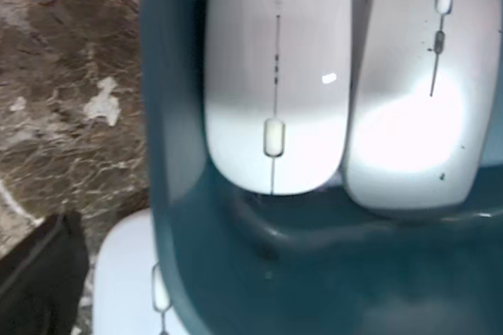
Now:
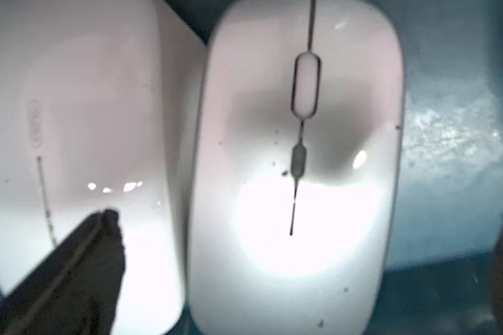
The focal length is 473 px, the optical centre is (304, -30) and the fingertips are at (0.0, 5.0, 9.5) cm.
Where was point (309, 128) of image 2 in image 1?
[447, 21]
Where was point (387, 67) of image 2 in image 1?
out of view
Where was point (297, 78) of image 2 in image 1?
out of view
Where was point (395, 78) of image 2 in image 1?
[498, 0]
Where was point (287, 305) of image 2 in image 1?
[420, 156]
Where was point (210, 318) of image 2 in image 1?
[360, 168]
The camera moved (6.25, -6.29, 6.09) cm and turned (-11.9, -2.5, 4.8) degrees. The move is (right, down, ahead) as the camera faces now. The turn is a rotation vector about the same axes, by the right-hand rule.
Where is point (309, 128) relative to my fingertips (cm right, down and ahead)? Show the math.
Match in image 1: (447, 21)
Lens distortion: small
With the camera's turn undone = (447, 21) rotated by (11.9, 2.5, -4.8) degrees = (470, -91)
Shift in y = -91 - 128 = -219 px
Pixels from centre = -91 - (-30) = -61 px
Depth = (focal length * move down - pixels from centre * move ahead) / shift = (473 * (-6.29) - (-61) * 6.09) / (-219) = (-2975.17 - (-371.49)) / (-219) = -2603.68 / (-219) = 11.9 cm
Right of the camera ~ 0.1 cm
Down from the camera ~ 3.7 cm
Offset = (right, down, depth) - fingertips = (0.1, 3.7, 11.9) - (0.0, 5.0, 9.5) = (0.1, -1.3, 2.4) cm
Between the fingers? no
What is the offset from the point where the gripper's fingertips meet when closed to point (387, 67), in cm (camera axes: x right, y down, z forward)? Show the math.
Match in image 1: out of view, so can't triangulate
Estimated depth ~ 12.5 cm
Right of the camera ~ 2.2 cm
Down from the camera ~ 2.4 cm
Offset = (right, down, depth) - fingertips = (2.2, 2.4, 12.5) - (0.0, 5.0, 9.5) = (2.2, -2.6, 3.0) cm
Between the fingers? no
